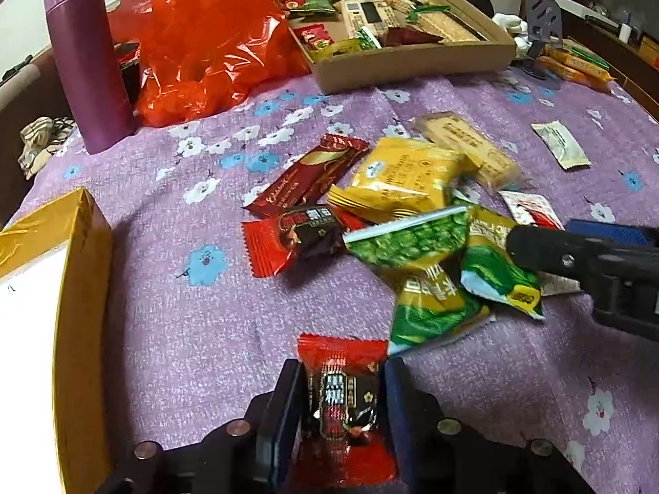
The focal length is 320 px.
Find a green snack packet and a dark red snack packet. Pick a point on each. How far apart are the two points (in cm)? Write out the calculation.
Green snack packet: pixel (405, 252), depth ≈ 12.5 cm
Dark red snack packet: pixel (342, 450), depth ≈ 9.8 cm
Difference across the image ≈ 7.5 cm
Depth difference = 12.5 - 9.8 = 2.7 cm
Straight-line distance = √(difference across the image² + depth difference²) = √(7.5² + 2.7²) = 8.0 cm
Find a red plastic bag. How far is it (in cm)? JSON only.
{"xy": [211, 37], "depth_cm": 19.9}
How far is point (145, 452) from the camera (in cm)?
6.2
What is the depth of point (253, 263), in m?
0.135
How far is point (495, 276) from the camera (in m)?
0.121
